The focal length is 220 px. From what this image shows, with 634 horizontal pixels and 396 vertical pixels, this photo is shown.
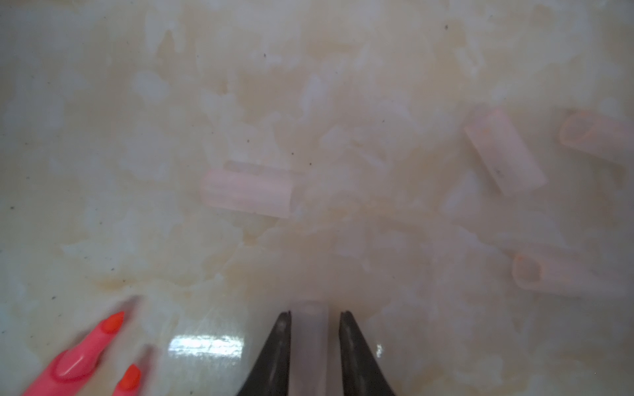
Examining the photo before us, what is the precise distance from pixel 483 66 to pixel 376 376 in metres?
0.136

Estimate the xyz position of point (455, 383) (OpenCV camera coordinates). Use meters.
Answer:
(0.063, 0.078, 0.099)

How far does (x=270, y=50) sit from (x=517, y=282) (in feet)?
0.511

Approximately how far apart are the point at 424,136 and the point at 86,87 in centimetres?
16.1

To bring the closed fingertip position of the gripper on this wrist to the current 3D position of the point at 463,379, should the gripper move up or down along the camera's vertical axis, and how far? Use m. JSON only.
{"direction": "down", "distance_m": 0.026}

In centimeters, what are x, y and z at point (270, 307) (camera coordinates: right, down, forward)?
(-2.0, 4.5, 9.9)

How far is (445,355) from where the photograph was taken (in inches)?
3.94

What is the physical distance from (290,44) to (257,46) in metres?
0.016

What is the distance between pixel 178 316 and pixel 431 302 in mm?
114

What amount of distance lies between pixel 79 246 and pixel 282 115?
10.6 cm

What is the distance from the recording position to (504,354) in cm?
10.1

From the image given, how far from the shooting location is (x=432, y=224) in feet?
0.341

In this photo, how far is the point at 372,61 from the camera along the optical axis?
4.28 inches

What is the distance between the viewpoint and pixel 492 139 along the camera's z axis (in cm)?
10.8

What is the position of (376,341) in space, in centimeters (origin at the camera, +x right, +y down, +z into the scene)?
(2.7, 6.0, 10.0)

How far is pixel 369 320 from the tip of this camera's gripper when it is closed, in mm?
26

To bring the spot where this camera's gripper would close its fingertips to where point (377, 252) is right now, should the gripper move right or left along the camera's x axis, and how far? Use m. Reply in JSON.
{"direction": "right", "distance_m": 0.030}

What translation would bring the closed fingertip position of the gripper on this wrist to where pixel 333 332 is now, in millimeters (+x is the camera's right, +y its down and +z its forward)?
(9, 6, 5)

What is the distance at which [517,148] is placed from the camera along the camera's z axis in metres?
0.108

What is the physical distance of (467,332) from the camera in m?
0.101

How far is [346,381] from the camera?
0.081 m

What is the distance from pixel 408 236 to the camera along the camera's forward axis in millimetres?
103
